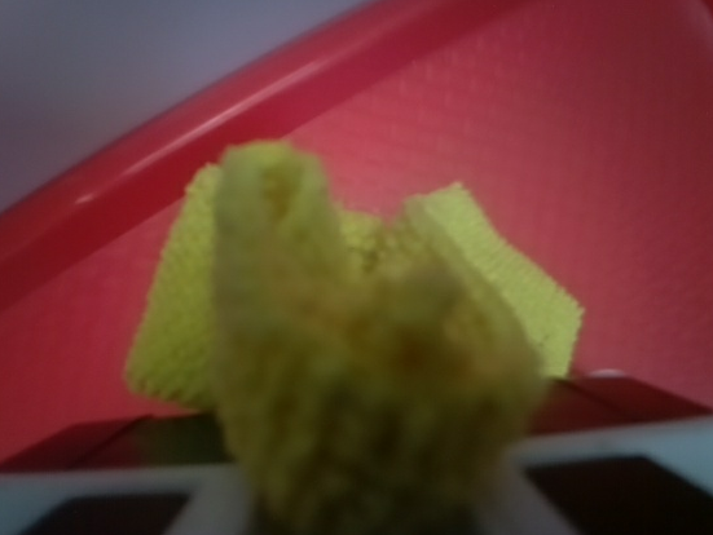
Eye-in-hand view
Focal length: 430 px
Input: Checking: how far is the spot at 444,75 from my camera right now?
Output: 0.15m.
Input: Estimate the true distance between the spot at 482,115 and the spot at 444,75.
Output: 0.02m.
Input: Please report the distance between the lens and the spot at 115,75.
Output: 0.13m.
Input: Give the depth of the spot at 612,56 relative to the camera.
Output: 0.16m.
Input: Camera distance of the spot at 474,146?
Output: 0.15m.
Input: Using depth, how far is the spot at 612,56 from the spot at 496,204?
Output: 0.08m.
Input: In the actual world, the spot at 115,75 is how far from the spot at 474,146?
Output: 0.12m.
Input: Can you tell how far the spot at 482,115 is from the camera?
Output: 0.15m.
